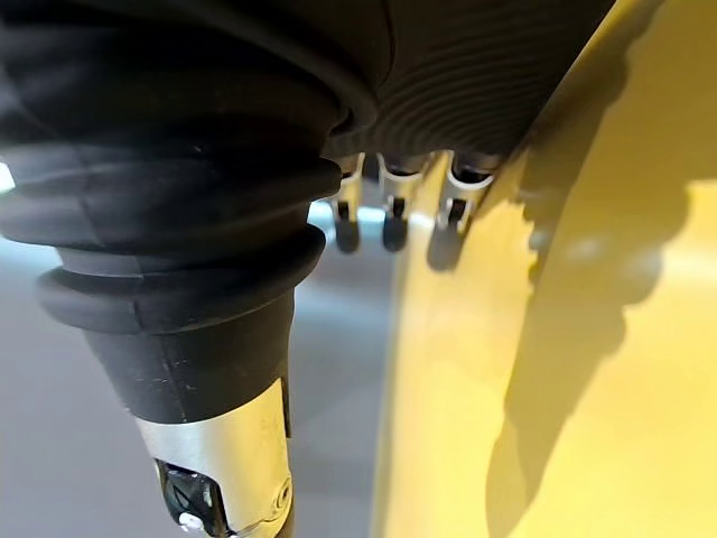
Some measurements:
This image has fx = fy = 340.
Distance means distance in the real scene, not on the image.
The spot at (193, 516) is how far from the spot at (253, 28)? The distance is about 10.1 cm.
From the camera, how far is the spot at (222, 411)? The depth is 7.3 cm.
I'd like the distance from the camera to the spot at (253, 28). It's 4.2 cm away.
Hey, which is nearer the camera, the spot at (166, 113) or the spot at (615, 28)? The spot at (166, 113), I think.
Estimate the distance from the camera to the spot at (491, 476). Its depth is about 8.2 cm.
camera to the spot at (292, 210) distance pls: Maybe 6.2 cm.
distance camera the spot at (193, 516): The spot at (193, 516) sits about 8.2 cm away.
